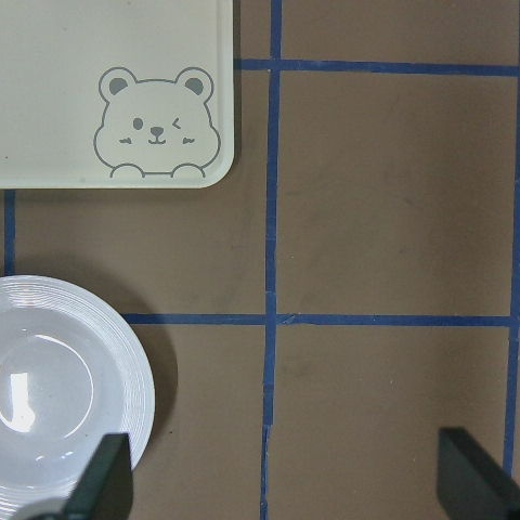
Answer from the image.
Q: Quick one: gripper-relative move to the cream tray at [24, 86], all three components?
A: 8.5 inches left / 7.2 inches up / 12.7 inches forward
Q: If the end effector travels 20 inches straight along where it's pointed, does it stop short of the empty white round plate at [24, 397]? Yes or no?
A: no
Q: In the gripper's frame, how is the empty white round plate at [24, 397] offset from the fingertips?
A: 8.7 inches left / 4.2 inches down / 12.0 inches forward
